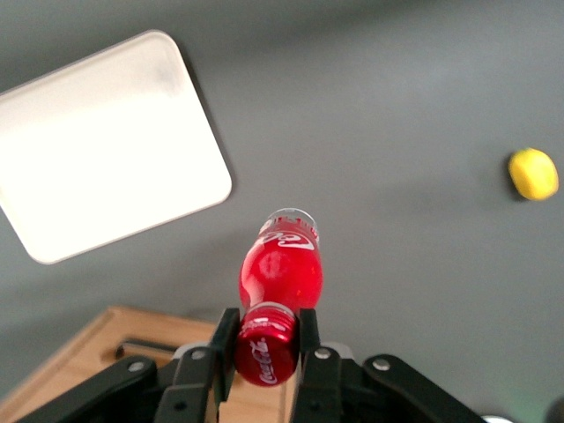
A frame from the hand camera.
Depth-wise, which is further back, the red bottle at column 282, row 269 or the spot at column 90, row 102? -> The spot at column 90, row 102.
From the red bottle at column 282, row 269, how far is the spot at column 369, row 330? -> 49.3 centimeters.
How much distance separates the camera from the spot at column 307, row 48? -> 49.4 centimeters.
I want the one farther from the camera, the spot at column 196, row 382 or the spot at column 54, row 249. -> The spot at column 54, row 249.
Depth check: is the spot at column 328, row 404 in front of the spot at column 369, row 330 from the camera's point of view? -> Yes.
What distance is there between the spot at column 196, row 382 and the spot at column 270, row 175? -> 45.8 centimeters.
